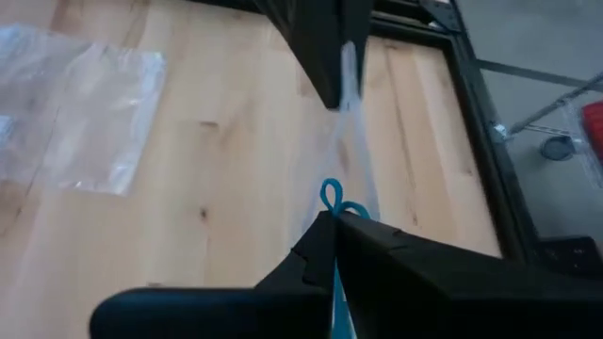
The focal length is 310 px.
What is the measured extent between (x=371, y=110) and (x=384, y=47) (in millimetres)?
118

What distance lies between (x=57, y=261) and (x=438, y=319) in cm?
28.8

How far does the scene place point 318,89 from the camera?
0.351 ft

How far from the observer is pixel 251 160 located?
0.308 m

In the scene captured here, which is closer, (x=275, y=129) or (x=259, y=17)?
(x=275, y=129)

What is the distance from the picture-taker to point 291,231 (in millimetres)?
289

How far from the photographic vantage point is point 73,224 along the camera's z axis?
0.807ft

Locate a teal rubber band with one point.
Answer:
[336,201]

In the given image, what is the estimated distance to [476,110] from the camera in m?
0.401

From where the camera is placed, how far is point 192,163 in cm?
29.2

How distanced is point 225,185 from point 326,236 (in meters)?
0.224

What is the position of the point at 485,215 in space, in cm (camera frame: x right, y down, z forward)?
(21.4, 5.0, 35.4)

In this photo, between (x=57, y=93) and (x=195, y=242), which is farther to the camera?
(x=57, y=93)

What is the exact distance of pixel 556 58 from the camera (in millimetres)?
1888

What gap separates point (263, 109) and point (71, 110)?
0.182m

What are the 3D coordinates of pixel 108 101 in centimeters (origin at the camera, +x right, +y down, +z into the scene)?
(-19.0, -6.9, 29.5)

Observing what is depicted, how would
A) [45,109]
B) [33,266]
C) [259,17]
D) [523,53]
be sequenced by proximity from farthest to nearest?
[523,53]
[259,17]
[45,109]
[33,266]

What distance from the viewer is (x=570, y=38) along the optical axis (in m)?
2.034
